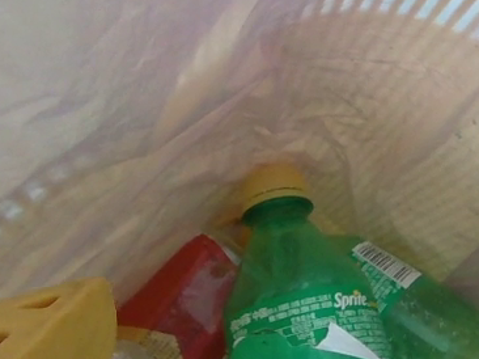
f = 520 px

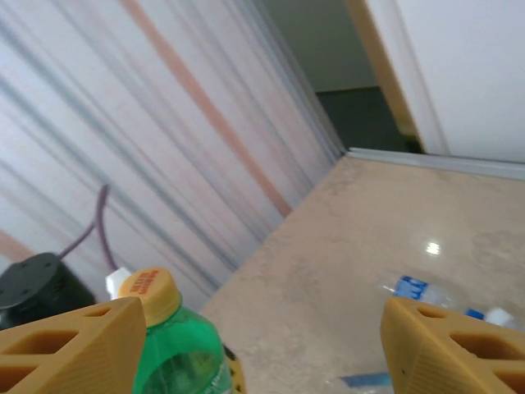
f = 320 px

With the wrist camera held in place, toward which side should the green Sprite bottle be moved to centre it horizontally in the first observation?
Left
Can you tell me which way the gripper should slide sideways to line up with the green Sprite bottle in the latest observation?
Left
